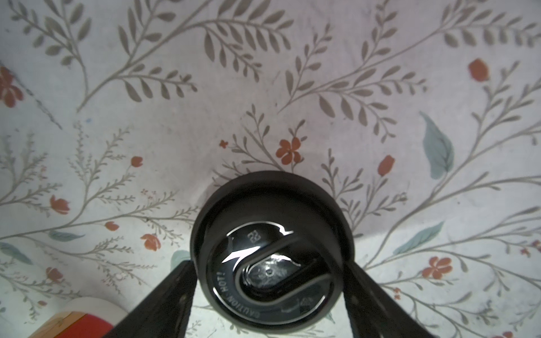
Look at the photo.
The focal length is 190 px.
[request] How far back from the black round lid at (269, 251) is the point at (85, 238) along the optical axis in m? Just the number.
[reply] 0.030
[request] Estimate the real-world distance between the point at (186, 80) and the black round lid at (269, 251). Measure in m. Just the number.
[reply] 0.084
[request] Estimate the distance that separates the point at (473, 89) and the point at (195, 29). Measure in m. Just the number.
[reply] 0.125
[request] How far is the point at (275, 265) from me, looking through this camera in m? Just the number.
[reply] 0.091
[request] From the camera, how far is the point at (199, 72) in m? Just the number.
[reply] 0.087
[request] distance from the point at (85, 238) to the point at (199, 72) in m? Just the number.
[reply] 0.120
